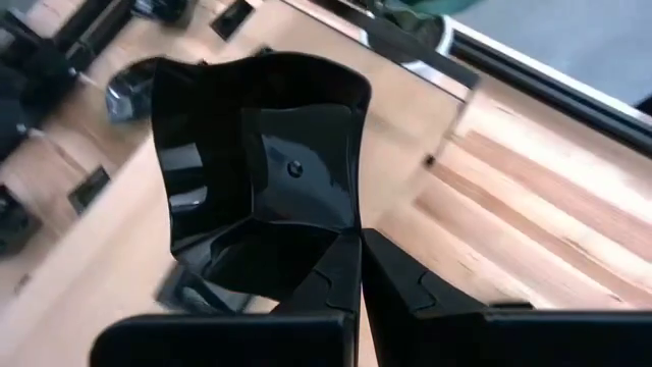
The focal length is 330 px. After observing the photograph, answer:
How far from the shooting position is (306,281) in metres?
0.068

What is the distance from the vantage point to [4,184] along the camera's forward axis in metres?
0.480

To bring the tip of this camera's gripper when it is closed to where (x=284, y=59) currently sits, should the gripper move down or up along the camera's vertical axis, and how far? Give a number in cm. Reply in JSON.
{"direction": "up", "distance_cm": 6.6}

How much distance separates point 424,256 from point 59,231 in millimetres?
483

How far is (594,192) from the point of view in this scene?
0.338 meters

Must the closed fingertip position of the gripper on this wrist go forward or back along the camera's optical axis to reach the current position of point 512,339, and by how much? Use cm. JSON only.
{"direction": "back", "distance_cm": 7.5}

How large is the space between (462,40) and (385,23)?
0.220 m

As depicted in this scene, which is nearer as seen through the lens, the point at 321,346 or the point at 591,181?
the point at 321,346

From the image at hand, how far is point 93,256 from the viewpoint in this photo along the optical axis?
262mm

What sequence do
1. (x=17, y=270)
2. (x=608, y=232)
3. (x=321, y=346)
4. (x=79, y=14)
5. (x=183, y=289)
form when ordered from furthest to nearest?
(x=79, y=14) > (x=17, y=270) > (x=608, y=232) > (x=183, y=289) > (x=321, y=346)

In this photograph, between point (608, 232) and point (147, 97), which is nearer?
point (608, 232)

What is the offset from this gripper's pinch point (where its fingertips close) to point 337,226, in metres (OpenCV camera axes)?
(-0.007, -0.002, 0.020)

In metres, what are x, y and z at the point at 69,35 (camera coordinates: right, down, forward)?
(-0.398, -0.230, 0.499)

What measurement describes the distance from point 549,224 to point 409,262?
1.107 ft

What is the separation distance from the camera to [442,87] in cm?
24.1

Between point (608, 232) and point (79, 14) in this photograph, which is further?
point (79, 14)

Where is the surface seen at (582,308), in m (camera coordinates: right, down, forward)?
(0.247, 0.120, 0.317)

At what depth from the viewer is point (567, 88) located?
0.361 metres

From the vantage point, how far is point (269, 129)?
0.133 m

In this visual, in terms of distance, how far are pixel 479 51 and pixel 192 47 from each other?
394 mm

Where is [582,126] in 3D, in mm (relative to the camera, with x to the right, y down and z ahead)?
(277, -63, 356)

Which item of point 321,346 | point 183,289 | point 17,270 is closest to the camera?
point 321,346

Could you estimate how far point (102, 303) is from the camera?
0.826 feet

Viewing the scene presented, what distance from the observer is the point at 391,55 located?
0.838 feet

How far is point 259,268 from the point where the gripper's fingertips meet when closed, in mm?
49

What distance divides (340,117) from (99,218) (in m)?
0.247

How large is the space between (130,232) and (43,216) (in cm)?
31.3
